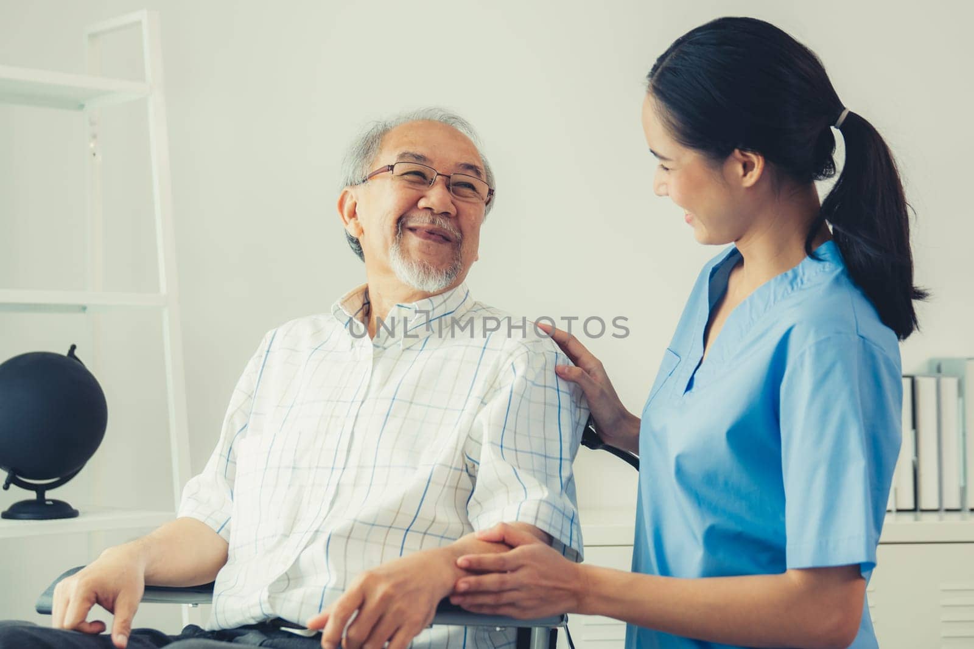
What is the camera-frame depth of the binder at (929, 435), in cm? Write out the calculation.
Edges: (925, 376), (929, 510)
Physical size across the line of sight ≈ 33.0 cm
Size in the image = √((929 − 925)² + (510 − 376)²) = 134 px
Focal length ≈ 930 px
Depth = focal length × physical size ÷ size in the image = 930 × 33.0 ÷ 134 = 229.0 cm
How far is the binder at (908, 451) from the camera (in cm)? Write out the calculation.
Edges: (912, 376), (897, 511)
Physical size across the line of sight ≈ 33.5 cm
Size in the image = √((912 − 897)² + (511 − 376)²) = 136 px
Depth = focal length × physical size ÷ size in the image = 930 × 33.5 ÷ 136 = 229.1 cm
